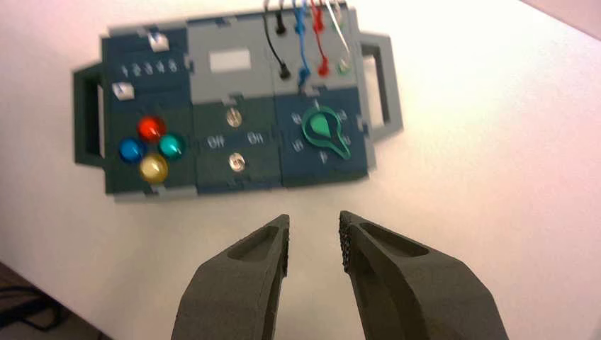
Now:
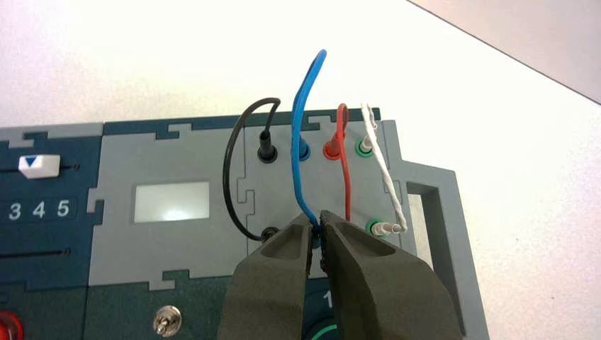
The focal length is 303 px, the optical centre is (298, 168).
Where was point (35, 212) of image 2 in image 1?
[160, 70]
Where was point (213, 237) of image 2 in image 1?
[254, 77]
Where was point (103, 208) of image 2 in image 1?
[194, 65]
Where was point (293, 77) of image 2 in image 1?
out of view
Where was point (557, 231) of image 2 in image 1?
[476, 87]
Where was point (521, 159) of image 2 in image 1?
[456, 41]
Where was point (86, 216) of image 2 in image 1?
[185, 70]
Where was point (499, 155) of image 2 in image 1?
[441, 39]
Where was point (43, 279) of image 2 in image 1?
[169, 101]
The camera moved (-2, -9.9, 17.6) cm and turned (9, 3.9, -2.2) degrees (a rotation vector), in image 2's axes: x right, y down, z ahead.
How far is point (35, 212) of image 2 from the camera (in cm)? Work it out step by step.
Same point in image 1: (160, 70)
Lens distortion: small
Without the rotation = (160, 70) rotated by (-9, -3.9, 2.2) degrees = (143, 113)
Disparity in x = 143 − 35 = 108 px
Pixels from centre = 143 − 298 = -155 px
Depth = (focal length × move right − pixels from centre × move ahead) / disparity = (303 × (-2) − (-155) × 17.6) / 108 = (-606 − (-2728)) / 108 = 2122 / 108 = 19.6 cm
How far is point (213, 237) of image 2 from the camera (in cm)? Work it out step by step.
Same point in image 1: (254, 77)
Lens distortion: small
Without the rotation = (254, 77) rotated by (-9, -3.9, 2.2) degrees = (237, 124)
Disparity in y = 124 − 237 = -113 px
Pixels from centre = 124 − 168 = -44 px
Depth = (focal length × move down − pixels from centre × move ahead) / disparity = (303 × (-9.9) − (-44) × 17.6) / (-113) = (-2999.7 − (-774.4)) / (-113) = -2225.3 / (-113) = 19.7 cm
